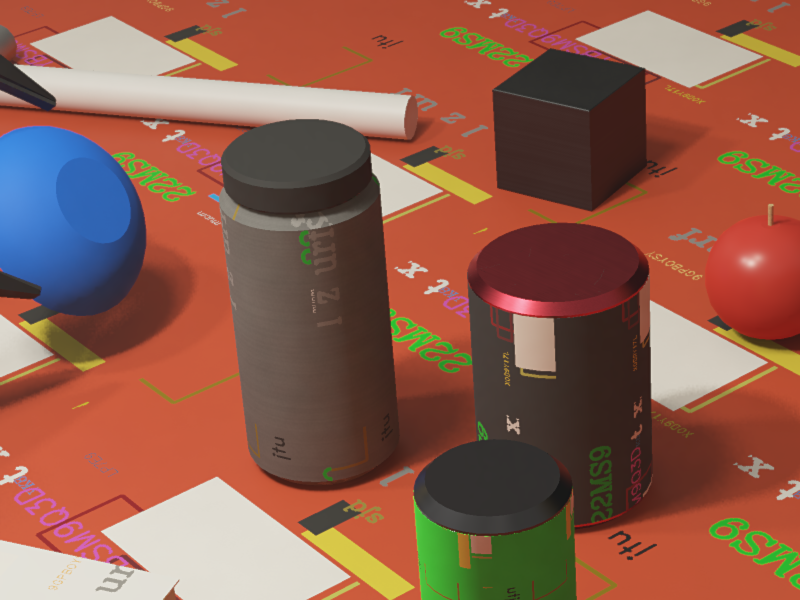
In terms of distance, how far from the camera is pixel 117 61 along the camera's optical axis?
142.0cm

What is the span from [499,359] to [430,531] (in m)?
0.183

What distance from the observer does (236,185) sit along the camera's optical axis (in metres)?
0.947

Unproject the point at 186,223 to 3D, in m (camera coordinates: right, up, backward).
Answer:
(-0.113, 0.040, -1.230)

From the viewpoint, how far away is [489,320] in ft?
3.057

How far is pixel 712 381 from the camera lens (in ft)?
3.487

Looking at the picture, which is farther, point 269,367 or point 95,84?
point 95,84

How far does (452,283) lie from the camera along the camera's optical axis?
3.794 ft

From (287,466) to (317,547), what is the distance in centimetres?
4.6

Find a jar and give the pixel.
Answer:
(310, 300)

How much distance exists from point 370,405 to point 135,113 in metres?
0.400

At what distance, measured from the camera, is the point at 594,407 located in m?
0.938

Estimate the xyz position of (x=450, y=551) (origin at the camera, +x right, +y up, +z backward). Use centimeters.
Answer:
(1.6, -8.2, -76.1)

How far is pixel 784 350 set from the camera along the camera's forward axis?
108.2 centimetres

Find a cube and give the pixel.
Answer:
(570, 128)

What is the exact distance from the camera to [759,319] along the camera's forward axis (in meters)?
1.065

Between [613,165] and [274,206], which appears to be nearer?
[274,206]

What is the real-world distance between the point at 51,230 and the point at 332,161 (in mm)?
179
